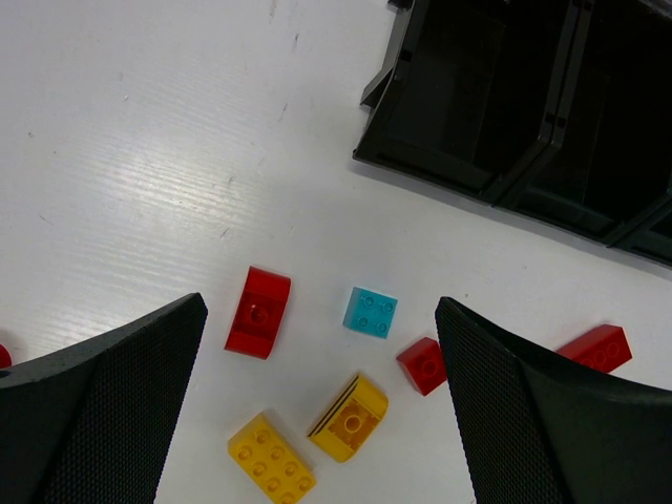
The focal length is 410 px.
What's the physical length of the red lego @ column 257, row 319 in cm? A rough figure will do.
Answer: 6 cm
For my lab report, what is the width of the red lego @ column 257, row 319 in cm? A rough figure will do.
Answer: 3 cm
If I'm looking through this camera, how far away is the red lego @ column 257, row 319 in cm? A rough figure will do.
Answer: 29 cm
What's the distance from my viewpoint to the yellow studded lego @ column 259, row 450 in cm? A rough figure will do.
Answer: 29 cm
